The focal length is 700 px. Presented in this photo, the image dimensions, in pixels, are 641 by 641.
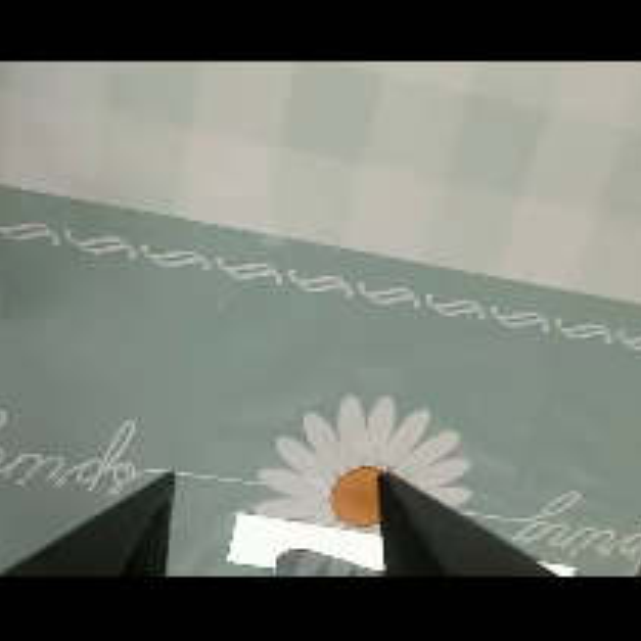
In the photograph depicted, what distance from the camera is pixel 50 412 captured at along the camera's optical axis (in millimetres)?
346

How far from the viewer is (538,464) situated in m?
0.40

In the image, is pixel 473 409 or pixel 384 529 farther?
pixel 473 409

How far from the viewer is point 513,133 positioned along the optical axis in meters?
0.34

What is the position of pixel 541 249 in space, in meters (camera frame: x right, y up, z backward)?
(0.110, 0.035, -0.362)

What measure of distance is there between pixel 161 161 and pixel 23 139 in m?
0.06

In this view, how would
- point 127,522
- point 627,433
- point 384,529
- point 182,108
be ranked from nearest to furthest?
point 127,522 → point 384,529 → point 182,108 → point 627,433

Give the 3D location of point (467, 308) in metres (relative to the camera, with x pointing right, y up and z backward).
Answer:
(0.075, 0.006, -0.366)

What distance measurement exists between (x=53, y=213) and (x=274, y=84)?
0.381 ft

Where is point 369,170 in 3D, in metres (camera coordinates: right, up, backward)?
(0.023, 0.071, -0.338)

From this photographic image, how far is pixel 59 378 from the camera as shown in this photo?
13.46 inches

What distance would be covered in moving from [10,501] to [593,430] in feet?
1.04

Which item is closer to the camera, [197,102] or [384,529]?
[384,529]

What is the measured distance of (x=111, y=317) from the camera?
33.8 cm

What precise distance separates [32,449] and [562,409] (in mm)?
282

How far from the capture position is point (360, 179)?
0.34 meters

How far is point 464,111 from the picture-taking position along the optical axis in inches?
13.24

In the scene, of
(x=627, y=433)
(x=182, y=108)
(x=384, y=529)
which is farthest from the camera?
(x=627, y=433)

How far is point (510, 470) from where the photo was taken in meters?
0.40

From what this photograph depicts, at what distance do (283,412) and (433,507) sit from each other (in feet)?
0.67

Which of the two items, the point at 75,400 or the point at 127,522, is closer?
the point at 127,522

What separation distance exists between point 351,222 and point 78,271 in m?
0.13

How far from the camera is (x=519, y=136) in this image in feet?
1.13
